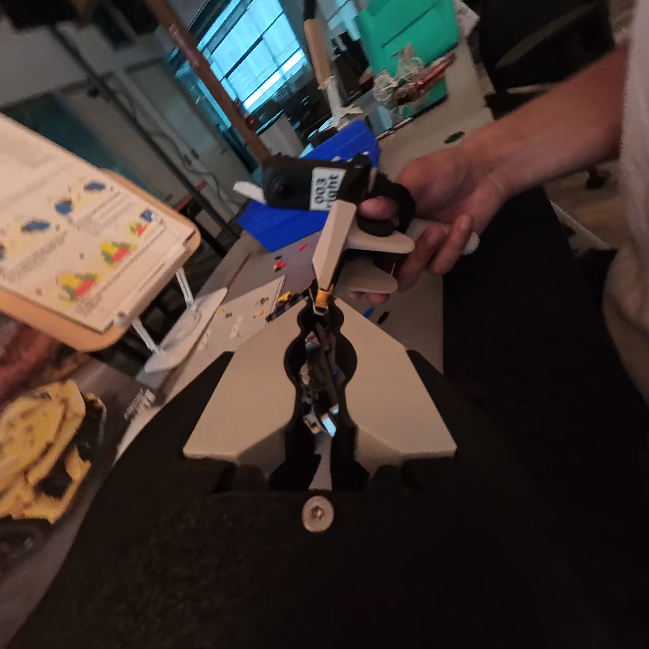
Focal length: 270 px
In the comparison between the point at (412, 366) and the point at (482, 389), the closer to the camera is the point at (412, 366).
In the comparison between the point at (525, 81) and the point at (23, 62), the closer to the camera is the point at (525, 81).
In the comparison between the point at (648, 223) and the point at (22, 195), the closer to the camera is the point at (648, 223).
The point at (343, 180) and the point at (482, 389) are 6.7in apart.
The depth at the point at (343, 180) is 7.2in.
